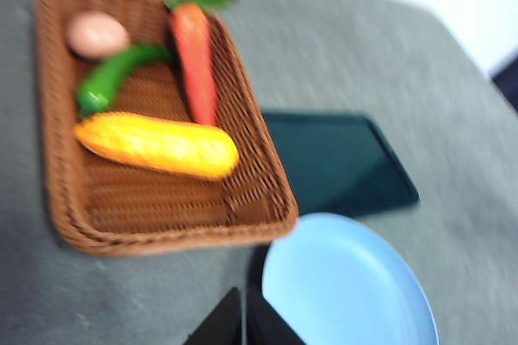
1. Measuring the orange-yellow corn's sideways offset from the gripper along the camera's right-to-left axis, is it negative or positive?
Positive
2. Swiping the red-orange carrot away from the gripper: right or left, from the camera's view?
Left
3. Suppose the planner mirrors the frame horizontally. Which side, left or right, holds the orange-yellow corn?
Right
